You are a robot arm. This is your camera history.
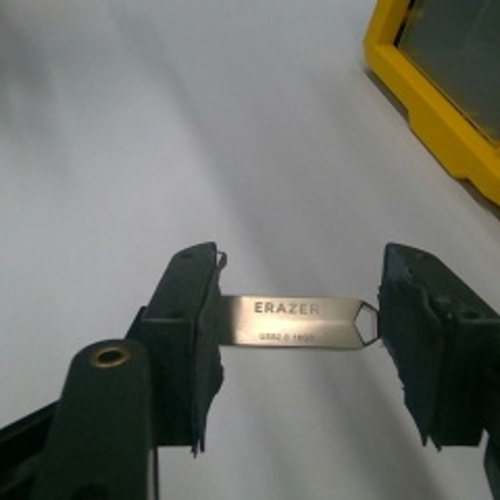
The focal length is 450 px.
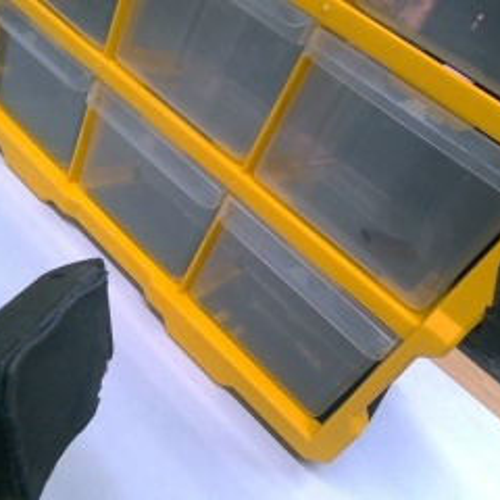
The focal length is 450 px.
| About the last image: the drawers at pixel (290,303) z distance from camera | 249 millimeters. |
